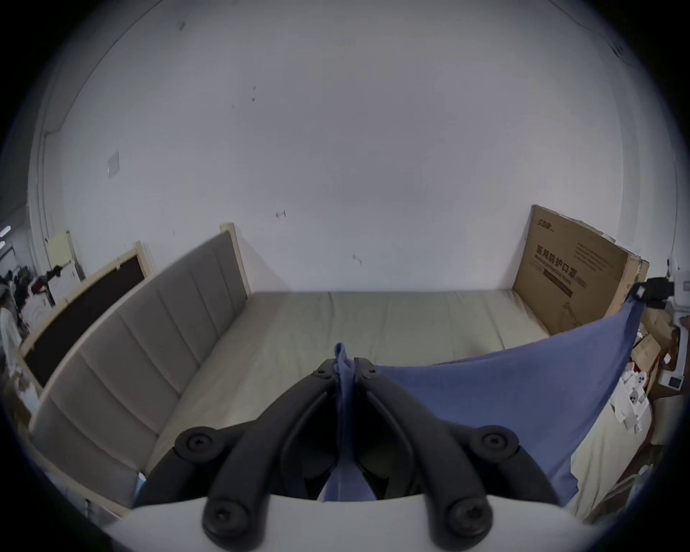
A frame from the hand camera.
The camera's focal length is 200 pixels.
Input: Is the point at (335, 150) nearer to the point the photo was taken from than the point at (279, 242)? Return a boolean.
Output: True
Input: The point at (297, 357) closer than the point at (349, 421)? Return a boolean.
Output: False
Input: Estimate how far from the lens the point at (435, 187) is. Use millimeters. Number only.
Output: 748
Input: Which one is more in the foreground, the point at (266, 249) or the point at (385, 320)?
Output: point at (385, 320)
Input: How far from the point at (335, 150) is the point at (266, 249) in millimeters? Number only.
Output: 543
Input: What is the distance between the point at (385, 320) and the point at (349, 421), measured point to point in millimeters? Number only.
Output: 727
